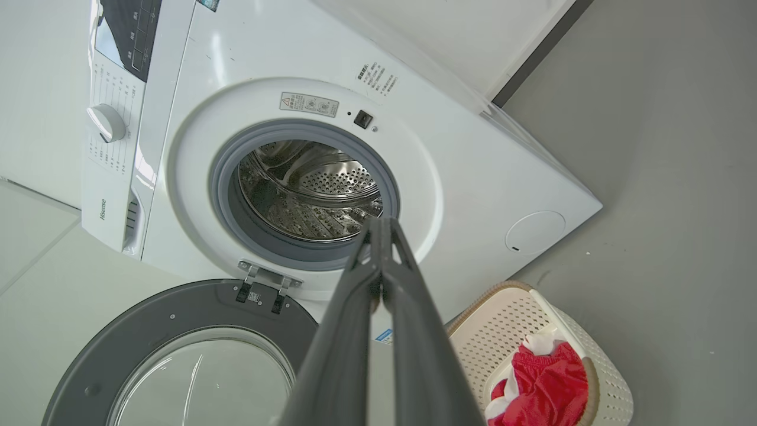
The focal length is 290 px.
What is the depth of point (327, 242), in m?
0.69
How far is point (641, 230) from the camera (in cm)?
48.0
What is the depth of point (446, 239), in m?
0.56
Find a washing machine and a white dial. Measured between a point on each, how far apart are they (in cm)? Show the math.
Washing machine: pixel (274, 136), depth ≈ 45.0 cm
White dial: pixel (109, 125), depth ≈ 41.8 cm
Difference across the image ≈ 23.6 cm
Depth difference = 45.0 - 41.8 = 3.2 cm
Straight-line distance = √(difference across the image² + depth difference²) = √(23.6² + 3.2²) = 23.8 cm
